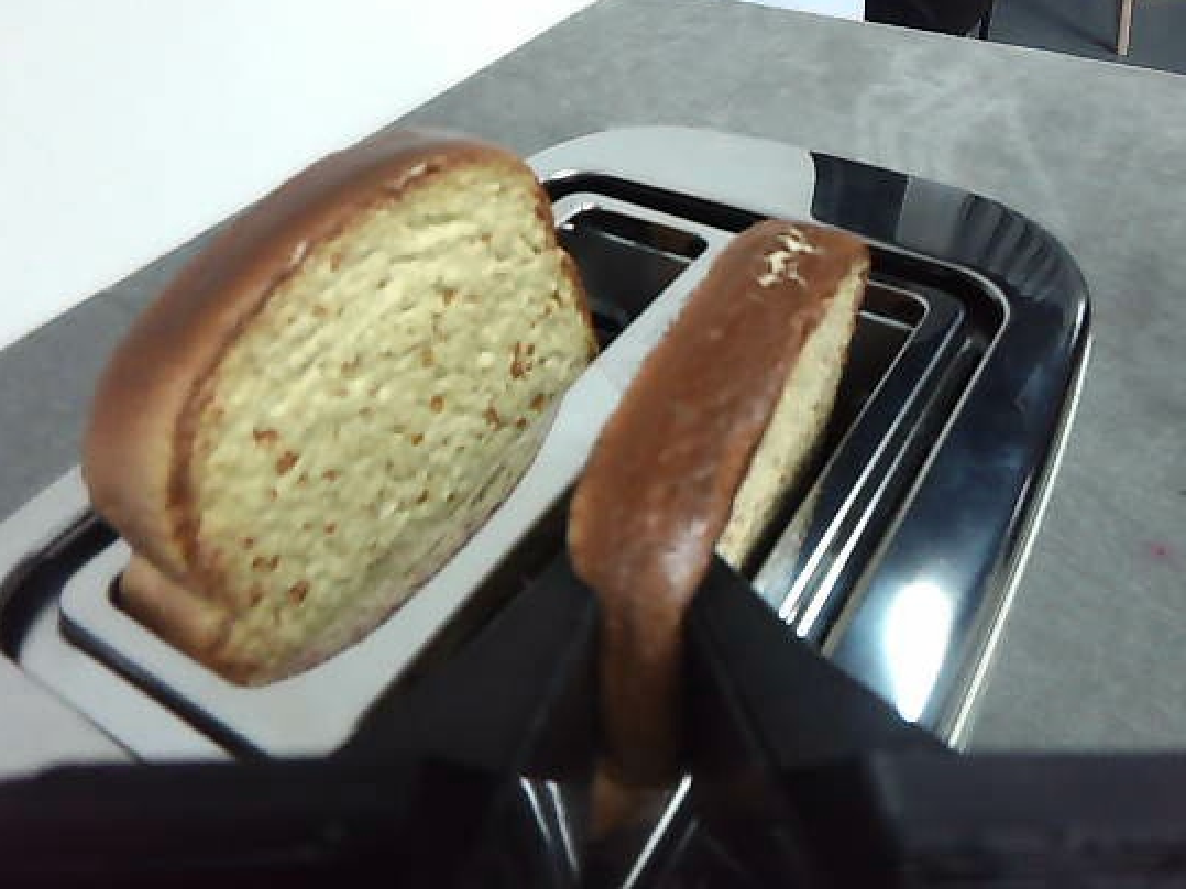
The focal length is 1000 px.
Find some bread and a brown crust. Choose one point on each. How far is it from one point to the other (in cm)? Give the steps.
Bread: pixel (326, 403), depth ≈ 17.3 cm
Brown crust: pixel (146, 410), depth ≈ 15.3 cm
Offset in the image plane ≈ 2.1 cm
Depth offset = 17.3 - 15.3 = 2.0 cm
Total distance = sqrt(offset in the image plane^2 + depth offset^2) = sqrt(2.1^2 + 2.0^2) = 2.9 cm
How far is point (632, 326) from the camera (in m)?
0.222
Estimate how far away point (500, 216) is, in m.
0.197
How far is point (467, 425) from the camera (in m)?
0.199
